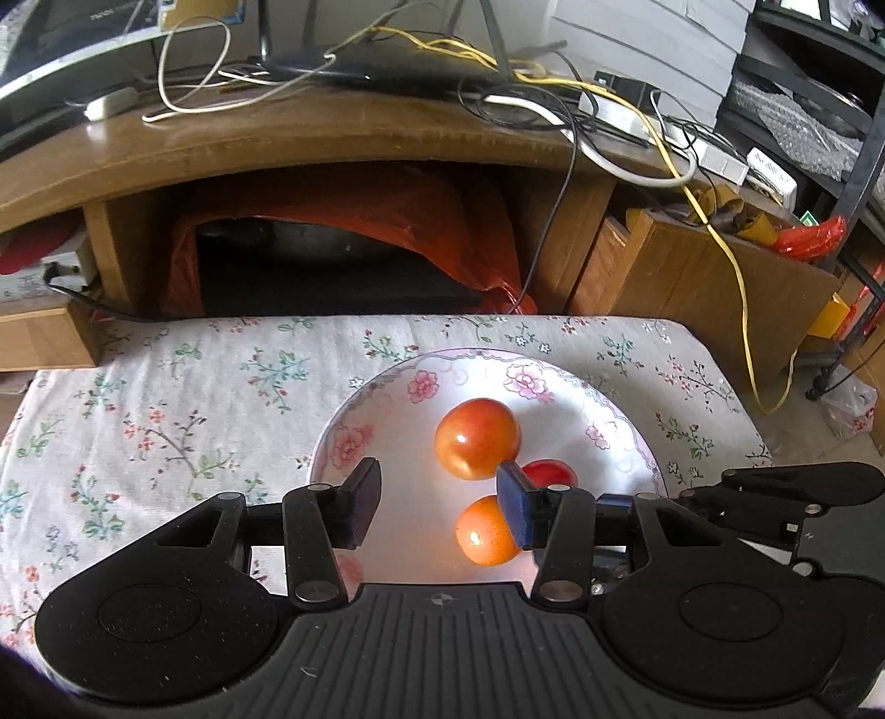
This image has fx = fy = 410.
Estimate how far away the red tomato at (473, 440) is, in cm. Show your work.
True size ~ 4.4 cm
Edge pixels: (443, 466), (510, 411)
Apparent size = sqrt((510 - 443)**2 + (466 - 411)**2) = 87 px
Depth = focal length * true size / apparent size = 410 * 4.4 / 87 = 20.7 cm
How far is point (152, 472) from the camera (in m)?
0.184
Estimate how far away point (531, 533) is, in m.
0.103
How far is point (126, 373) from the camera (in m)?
0.223
